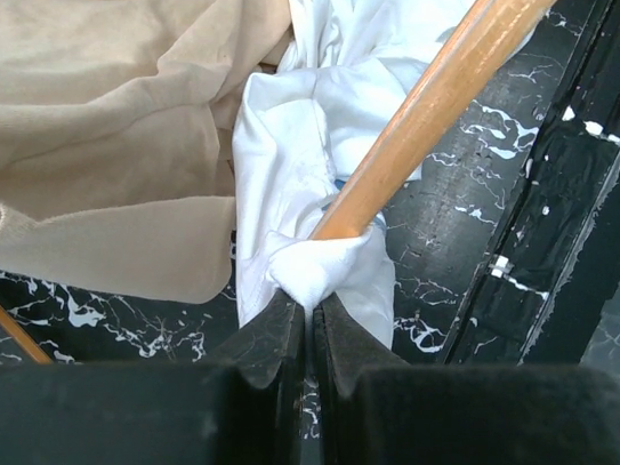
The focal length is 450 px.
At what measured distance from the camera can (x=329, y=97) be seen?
32.3 cm

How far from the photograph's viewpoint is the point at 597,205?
42.7 centimetres

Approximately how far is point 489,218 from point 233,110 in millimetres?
265

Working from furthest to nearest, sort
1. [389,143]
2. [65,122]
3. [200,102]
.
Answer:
1. [200,102]
2. [65,122]
3. [389,143]

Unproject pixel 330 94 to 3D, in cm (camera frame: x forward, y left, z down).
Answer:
(32.3, -1.5, -10.0)

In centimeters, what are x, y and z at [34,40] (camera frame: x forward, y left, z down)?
(26.7, 16.6, -11.6)

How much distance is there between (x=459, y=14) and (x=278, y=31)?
0.523 feet

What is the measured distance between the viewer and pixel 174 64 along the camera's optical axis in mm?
268

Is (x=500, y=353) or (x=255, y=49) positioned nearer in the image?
(x=255, y=49)

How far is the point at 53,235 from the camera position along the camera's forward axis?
123 millimetres

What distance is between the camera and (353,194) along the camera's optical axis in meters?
0.127

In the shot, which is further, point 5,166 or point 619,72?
point 619,72

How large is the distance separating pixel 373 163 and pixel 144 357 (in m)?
0.420

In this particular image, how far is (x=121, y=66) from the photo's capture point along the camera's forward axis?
0.870 ft

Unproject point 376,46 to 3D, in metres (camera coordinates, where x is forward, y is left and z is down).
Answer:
(0.402, -0.060, -0.169)

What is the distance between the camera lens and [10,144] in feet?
0.401

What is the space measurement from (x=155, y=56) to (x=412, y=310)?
1.050 ft

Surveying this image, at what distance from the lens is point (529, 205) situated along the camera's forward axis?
0.434 metres

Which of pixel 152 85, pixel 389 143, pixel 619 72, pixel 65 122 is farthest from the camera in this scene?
pixel 619 72

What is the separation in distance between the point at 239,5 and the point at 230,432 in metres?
0.363

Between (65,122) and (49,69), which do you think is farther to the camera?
(49,69)

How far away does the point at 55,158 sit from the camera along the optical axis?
14.5 cm

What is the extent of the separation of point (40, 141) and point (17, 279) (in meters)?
0.413
